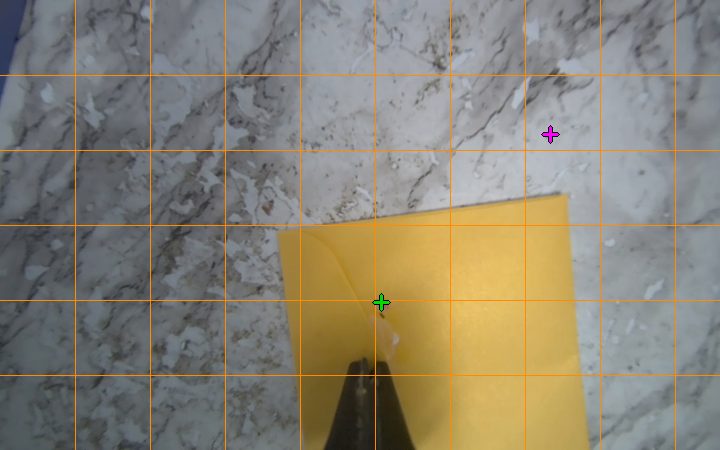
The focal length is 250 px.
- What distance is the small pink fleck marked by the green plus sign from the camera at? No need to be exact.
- 9 centimetres
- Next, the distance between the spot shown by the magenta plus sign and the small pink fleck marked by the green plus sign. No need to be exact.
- 9 centimetres
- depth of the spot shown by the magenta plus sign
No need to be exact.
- 9 centimetres
